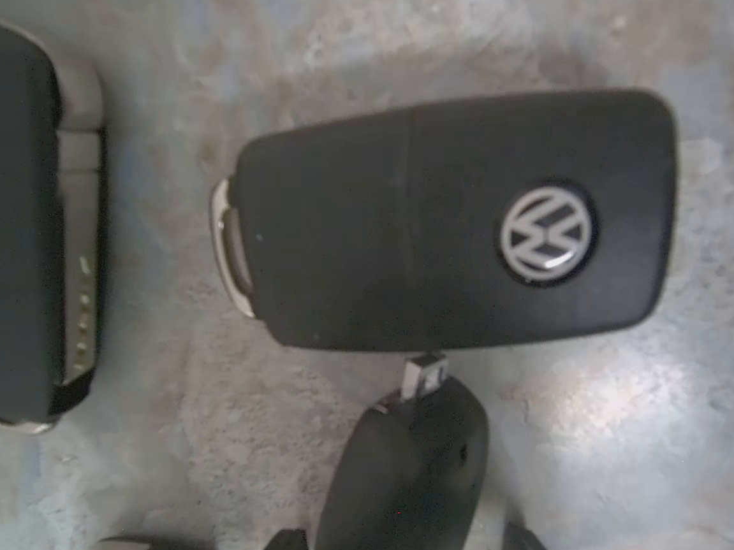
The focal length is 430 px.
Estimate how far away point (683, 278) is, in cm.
7.1
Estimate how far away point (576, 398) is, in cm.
7.9
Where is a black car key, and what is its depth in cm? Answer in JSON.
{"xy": [459, 224], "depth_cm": 5.7}
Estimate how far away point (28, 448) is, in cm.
9.5
